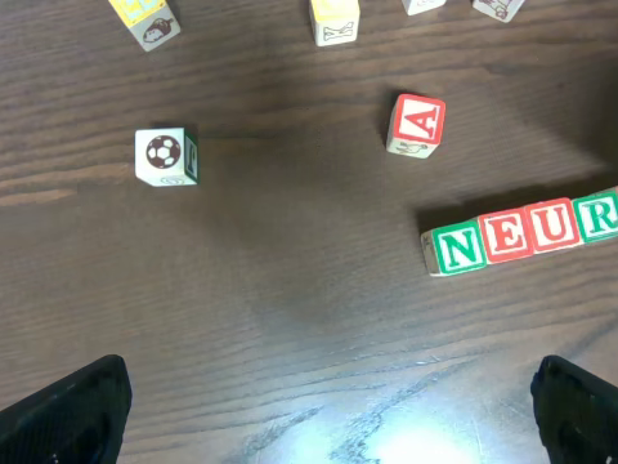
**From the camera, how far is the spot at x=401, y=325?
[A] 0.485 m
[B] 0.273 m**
B

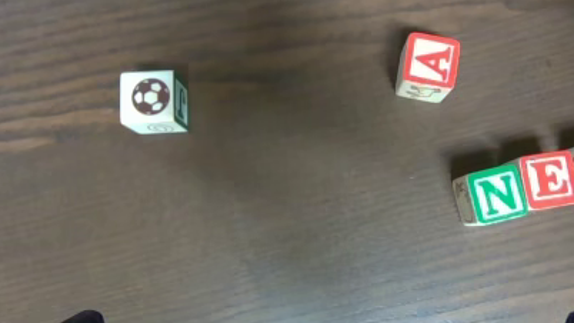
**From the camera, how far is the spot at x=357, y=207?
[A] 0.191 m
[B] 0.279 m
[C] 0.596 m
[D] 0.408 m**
B

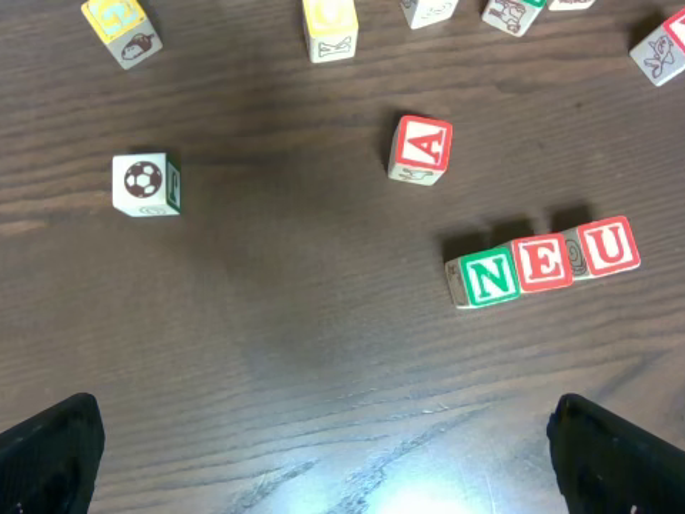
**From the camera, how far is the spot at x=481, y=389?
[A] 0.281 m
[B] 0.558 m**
A

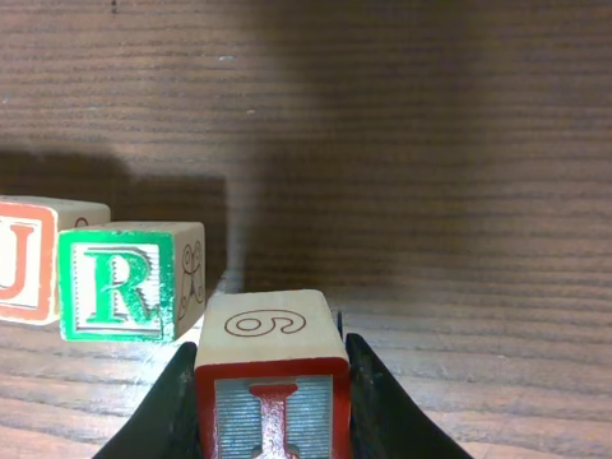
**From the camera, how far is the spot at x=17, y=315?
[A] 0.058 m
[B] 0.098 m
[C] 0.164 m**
B

